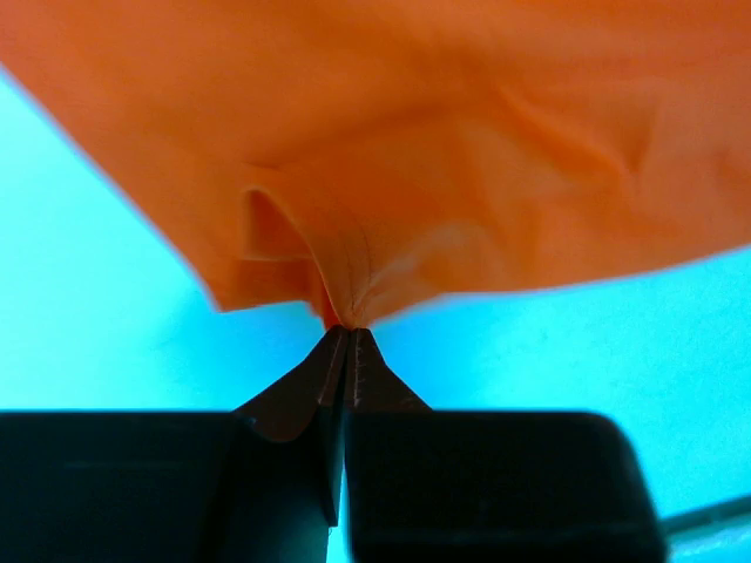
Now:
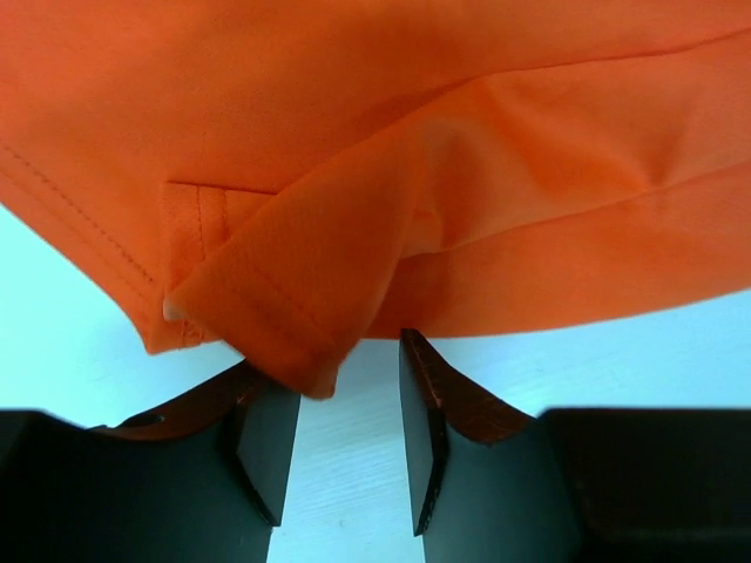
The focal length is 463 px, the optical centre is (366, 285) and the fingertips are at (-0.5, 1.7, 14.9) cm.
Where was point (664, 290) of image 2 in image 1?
[644, 259]
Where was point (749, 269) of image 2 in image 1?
[710, 240]
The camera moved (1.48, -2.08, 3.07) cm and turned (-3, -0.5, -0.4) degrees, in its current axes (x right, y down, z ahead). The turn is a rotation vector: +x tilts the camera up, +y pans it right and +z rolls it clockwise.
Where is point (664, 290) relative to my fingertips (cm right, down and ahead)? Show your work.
Match in image 1: (644, 259)
Lens distortion: small
Without the rotation = (644, 259) rotated by (3, 0.5, 0.4) degrees = (651, 236)
Shift in y = 236 − 290 = -54 px
Pixels from centre = 236 − 285 = -49 px
Depth = (focal length × move down − pixels from centre × move ahead) / shift = (463 × (-2.08) − (-49) × 3.07) / (-54) = (-963.04 − (-150.43)) / (-54) = -812.61 / (-54) = 15.0 cm
Right of the camera ≈ 9.8 cm
Down from the camera ≈ 0.1 cm
From the fingertips = (right, down, depth) − fingertips = (9.8, 0.1, 15.0) − (-0.5, 1.7, 14.9) = (10.3, -1.6, 0.1) cm
Between the fingers? no
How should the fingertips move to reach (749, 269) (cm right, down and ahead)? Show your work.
Match in image 1: (710, 240)
Lens distortion: small
Without the rotation = (710, 240) rotated by (3, 0.5, 0.4) degrees = (719, 217)
Shift in y = 217 − 269 = -52 px
Pixels from centre = 217 − 285 = -68 px
Depth = (focal length × move down − pixels from centre × move ahead) / shift = (463 × (-2.08) − (-68) × 3.07) / (-52) = (-963.04 − (-208.76)) / (-52) = -754.28 / (-52) = 14.5 cm
Right of the camera ≈ 12.2 cm
Down from the camera ≈ -0.5 cm
From the fingertips = (right, down, depth) − fingertips = (12.2, -0.5, 14.5) − (-0.5, 1.7, 14.9) = (12.7, -2.2, -0.4) cm
Between the fingers? no
